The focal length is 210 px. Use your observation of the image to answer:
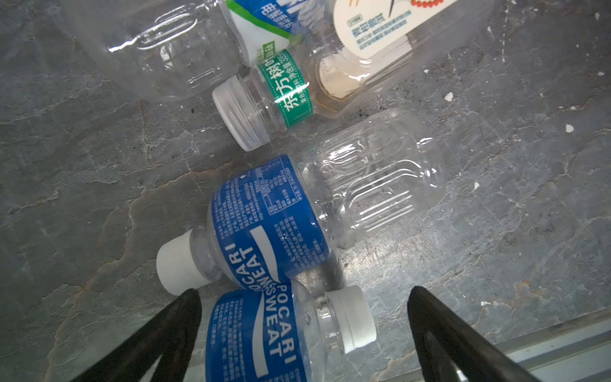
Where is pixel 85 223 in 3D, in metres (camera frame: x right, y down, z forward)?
(-0.158, 0.029, 0.153)

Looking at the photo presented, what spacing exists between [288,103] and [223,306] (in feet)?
0.365

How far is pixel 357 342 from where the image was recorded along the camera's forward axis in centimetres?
12.1

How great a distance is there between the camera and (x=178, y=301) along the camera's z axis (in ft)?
0.270

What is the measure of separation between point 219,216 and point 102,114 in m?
0.132

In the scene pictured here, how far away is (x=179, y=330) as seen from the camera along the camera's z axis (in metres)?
0.082

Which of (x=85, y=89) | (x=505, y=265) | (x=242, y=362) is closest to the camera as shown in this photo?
(x=242, y=362)

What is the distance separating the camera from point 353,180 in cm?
10.9

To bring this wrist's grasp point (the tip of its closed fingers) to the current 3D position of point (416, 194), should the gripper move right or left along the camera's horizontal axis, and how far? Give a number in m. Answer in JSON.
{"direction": "right", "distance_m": 0.058}

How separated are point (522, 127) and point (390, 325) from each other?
0.190m

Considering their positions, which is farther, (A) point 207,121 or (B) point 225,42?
(A) point 207,121

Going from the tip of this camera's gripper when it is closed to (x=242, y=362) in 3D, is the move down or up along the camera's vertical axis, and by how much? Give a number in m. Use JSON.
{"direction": "down", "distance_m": 0.028}

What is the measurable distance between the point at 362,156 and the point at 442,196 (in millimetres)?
105

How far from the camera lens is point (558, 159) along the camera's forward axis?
0.183 metres

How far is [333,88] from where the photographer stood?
119mm

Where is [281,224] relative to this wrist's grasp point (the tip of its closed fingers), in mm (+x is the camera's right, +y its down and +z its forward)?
(-10, -32, 7)

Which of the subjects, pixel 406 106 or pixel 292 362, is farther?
pixel 406 106

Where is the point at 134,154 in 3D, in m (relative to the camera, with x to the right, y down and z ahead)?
(-0.125, -0.018, 0.156)

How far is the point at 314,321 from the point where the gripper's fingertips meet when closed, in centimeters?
3.3

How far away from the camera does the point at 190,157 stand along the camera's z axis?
15.9 cm

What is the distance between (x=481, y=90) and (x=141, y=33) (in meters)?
0.237

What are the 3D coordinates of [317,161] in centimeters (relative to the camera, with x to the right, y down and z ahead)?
(0.6, -0.9, 11.2)

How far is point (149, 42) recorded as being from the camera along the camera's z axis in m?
0.103

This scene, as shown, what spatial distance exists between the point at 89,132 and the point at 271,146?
0.130 m

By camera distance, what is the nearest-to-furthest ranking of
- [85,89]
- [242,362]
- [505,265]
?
[242,362] < [85,89] < [505,265]

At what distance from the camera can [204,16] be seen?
0.344 feet

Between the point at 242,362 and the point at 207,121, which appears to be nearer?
the point at 242,362
